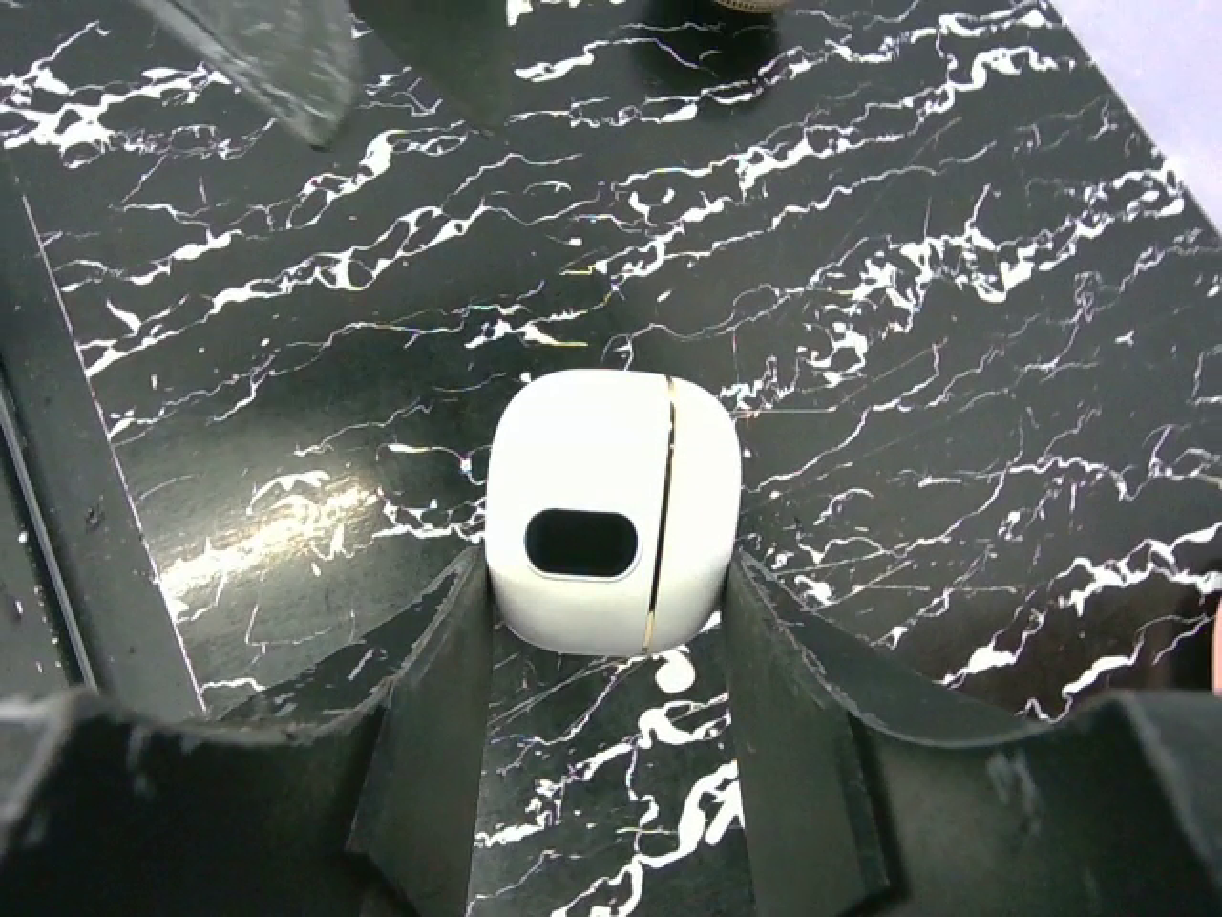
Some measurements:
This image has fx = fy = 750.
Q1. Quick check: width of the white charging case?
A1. About 43 mm

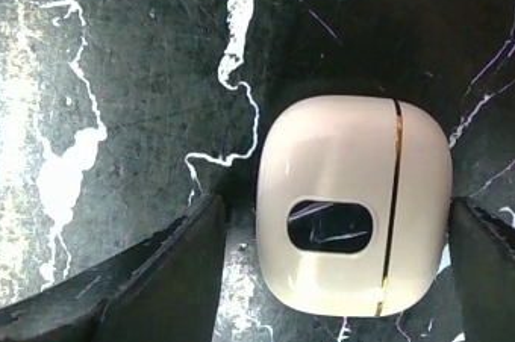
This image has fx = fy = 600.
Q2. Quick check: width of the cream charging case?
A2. About 43 mm

